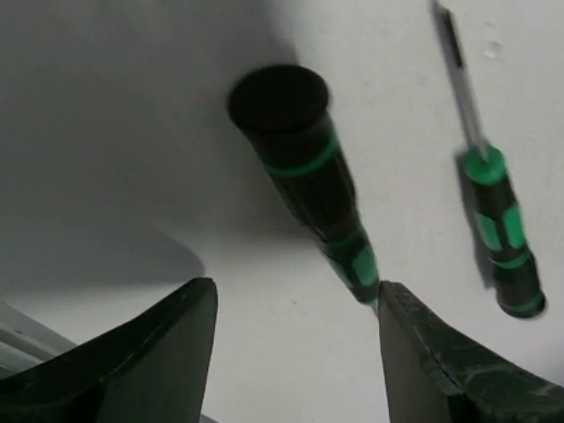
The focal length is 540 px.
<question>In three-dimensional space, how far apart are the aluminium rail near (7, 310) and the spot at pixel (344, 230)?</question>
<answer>9.1 cm</answer>
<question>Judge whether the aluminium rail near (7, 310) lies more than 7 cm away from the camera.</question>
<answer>Yes</answer>
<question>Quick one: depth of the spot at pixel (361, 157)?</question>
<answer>13.0 cm</answer>
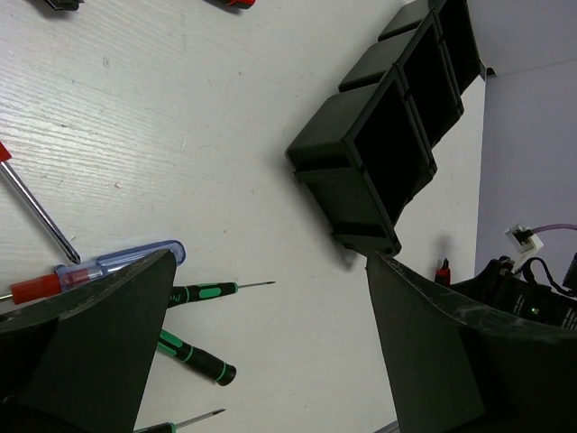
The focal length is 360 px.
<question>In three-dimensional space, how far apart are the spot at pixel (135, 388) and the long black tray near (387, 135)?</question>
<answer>35.9 cm</answer>
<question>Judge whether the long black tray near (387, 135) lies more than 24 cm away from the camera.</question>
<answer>Yes</answer>
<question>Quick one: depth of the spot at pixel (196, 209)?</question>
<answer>28.1 cm</answer>
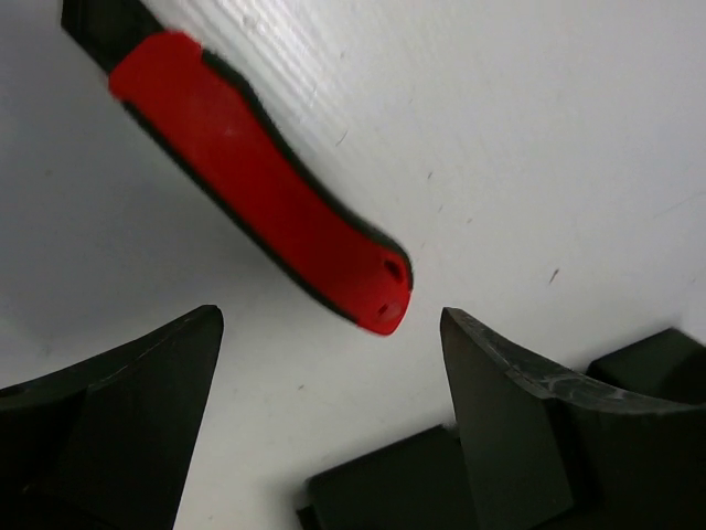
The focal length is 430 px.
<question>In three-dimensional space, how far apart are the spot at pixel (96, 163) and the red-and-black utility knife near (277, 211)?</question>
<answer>5.7 cm</answer>
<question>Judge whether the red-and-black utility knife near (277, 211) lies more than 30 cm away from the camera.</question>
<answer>No</answer>
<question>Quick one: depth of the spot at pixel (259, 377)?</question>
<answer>20.6 cm</answer>
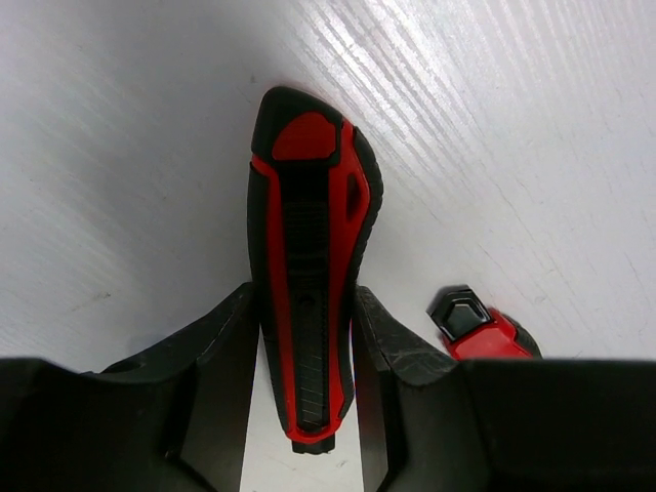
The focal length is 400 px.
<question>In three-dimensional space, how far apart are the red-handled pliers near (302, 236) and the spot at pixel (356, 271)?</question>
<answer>2.2 cm</answer>
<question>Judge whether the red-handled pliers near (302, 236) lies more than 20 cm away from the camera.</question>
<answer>No</answer>
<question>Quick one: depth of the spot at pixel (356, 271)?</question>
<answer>12.9 cm</answer>
